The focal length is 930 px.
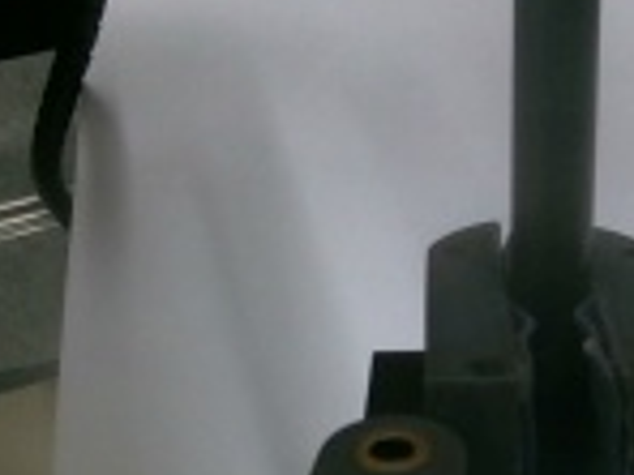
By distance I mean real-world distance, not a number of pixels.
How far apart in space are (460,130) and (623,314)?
199mm

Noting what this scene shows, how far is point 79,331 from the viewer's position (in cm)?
24.3

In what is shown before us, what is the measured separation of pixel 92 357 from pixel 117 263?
34 millimetres

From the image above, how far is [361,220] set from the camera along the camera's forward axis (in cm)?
25.6

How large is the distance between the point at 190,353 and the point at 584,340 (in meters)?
0.154

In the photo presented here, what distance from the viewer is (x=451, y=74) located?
0.302 m

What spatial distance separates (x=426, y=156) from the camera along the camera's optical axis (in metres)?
0.272

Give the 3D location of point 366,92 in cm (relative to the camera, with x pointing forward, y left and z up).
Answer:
(30.3, -1.7, 4.7)

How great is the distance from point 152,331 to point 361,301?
0.053 m

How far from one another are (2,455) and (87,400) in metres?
0.141

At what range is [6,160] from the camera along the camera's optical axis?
149.5cm

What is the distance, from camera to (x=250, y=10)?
0.359 metres

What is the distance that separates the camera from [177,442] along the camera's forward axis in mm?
211

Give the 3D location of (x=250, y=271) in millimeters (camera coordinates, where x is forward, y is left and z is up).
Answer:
(249, 16, -9)

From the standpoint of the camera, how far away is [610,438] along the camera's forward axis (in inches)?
3.05

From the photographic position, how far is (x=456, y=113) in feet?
0.940

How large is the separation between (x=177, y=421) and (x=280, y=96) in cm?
13.1

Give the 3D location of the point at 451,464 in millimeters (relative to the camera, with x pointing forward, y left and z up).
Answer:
(69, -10, -17)
